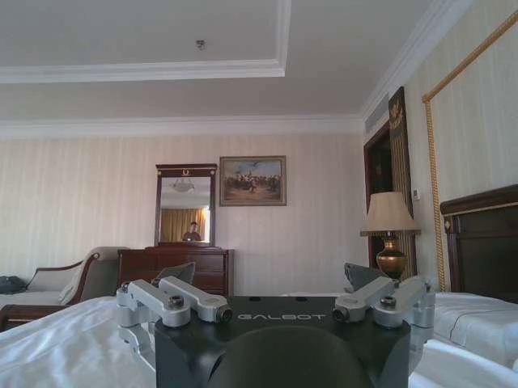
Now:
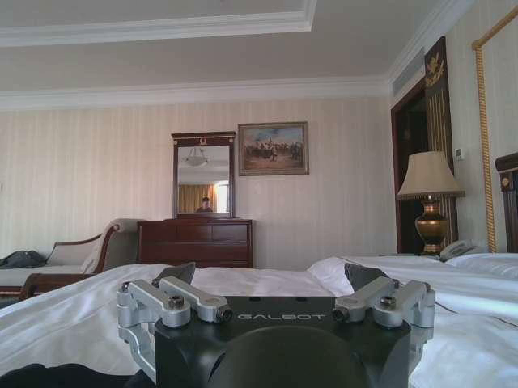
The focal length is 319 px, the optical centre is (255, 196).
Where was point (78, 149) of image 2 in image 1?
[65, 177]
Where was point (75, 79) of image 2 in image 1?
[66, 111]
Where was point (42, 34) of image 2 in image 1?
[35, 73]
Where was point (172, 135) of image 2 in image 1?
[157, 166]
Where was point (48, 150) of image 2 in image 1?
[36, 177]
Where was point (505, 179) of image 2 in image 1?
[447, 223]
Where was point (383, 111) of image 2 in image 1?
[356, 148]
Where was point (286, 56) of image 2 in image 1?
[264, 97]
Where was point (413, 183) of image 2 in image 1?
[374, 221]
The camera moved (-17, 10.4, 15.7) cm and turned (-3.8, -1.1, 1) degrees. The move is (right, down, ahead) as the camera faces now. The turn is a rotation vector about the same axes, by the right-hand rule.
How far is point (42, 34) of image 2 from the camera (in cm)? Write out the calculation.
In image 1: (35, 73)
Lens distortion: small
Without the rotation = (35, 73) rotated by (3.8, 1.1, -1) degrees = (36, 54)
Shift in y = 54 - 34 = 20 px
Pixels from centre = 54 - 196 = -142 px
Depth = (focal length * move down - pixels from centre * move ahead) / shift = (319 * 10.4 - (-142) * 15.7) / 20 = (3317.6 - (-2229.4)) / 20 = 5547 / 20 = 277.4 cm
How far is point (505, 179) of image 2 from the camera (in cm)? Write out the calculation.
In image 1: (447, 223)
Lens distortion: small
Without the rotation = (447, 223) rotated by (3.8, 1.1, -1) degrees = (455, 199)
Shift in x = 455 - 505 = -50 px
Pixels from centre = 455 - 255 = 200 px
Depth = (focal length * move right - pixels from centre * move ahead) / shift = (319 * (-17) - 200 * 15.7) / (-50) = (-5423 - 3140) / (-50) = -8563 / (-50) = 171.3 cm
